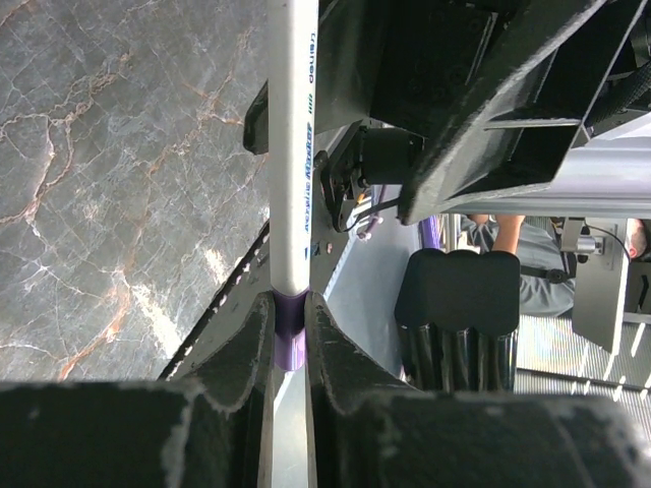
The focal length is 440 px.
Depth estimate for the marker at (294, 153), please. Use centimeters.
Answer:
11.9 cm
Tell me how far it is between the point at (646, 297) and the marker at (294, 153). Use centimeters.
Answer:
621.5 cm
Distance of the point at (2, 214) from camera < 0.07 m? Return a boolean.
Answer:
False
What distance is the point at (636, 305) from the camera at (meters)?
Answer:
5.177 m
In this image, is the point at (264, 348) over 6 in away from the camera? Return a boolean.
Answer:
False
